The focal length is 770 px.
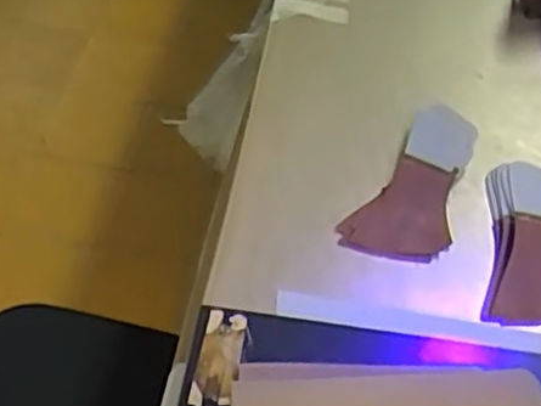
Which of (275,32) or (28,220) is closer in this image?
(275,32)

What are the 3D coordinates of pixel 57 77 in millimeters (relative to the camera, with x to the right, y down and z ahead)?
(-514, -304, 1875)

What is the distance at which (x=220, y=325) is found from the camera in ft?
2.01

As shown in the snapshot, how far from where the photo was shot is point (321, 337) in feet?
1.99

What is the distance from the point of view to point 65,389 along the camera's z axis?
937mm

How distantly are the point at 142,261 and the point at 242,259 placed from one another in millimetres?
894

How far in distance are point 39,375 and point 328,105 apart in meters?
0.48

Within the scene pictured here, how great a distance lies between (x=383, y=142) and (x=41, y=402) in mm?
526

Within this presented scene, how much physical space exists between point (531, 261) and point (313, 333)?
0.20 metres

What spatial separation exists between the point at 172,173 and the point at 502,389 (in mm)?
1193

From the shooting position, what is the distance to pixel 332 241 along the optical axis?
0.69m

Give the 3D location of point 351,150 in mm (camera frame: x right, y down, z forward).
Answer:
(78, -51, 746)

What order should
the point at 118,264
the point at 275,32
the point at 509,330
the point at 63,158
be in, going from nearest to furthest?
the point at 509,330 → the point at 275,32 → the point at 118,264 → the point at 63,158

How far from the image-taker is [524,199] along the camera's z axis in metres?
0.69

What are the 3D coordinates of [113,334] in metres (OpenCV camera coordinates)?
(-0.188, 0.158, 0.925)

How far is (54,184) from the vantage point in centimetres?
167.6

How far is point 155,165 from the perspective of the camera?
5.344 feet

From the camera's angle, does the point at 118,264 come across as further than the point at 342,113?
Yes

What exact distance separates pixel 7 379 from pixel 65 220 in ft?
2.31

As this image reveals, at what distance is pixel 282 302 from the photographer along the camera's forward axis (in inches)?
25.27

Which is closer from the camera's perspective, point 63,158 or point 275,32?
point 275,32

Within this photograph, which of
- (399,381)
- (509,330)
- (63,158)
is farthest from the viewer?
(63,158)

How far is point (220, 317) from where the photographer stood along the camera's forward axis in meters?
0.62
